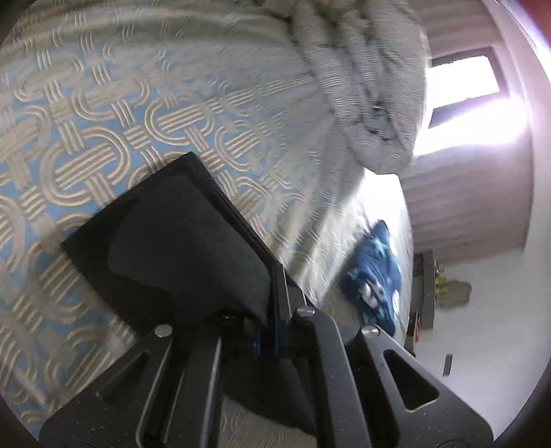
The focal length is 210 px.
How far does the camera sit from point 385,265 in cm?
40.1

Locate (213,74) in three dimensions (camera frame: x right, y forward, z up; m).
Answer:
(-0.073, 0.233, 0.199)

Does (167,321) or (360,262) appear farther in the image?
(360,262)

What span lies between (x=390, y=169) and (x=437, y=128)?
1730 mm

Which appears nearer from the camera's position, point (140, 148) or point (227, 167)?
point (140, 148)

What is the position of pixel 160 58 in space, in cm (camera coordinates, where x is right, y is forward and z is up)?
(-12.8, 17.5, 19.4)

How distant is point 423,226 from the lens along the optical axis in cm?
203.2

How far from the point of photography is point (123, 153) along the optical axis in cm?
14.2

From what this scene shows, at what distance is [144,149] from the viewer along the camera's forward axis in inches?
6.19

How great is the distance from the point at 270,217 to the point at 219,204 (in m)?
0.085

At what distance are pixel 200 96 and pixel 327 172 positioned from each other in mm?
276

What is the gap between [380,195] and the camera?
0.724 m

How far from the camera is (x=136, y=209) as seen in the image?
14.0 cm

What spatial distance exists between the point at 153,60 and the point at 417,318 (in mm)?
2784

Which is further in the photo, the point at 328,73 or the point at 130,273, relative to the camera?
the point at 328,73

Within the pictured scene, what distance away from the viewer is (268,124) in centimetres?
29.5

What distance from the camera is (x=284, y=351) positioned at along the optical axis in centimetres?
6.8
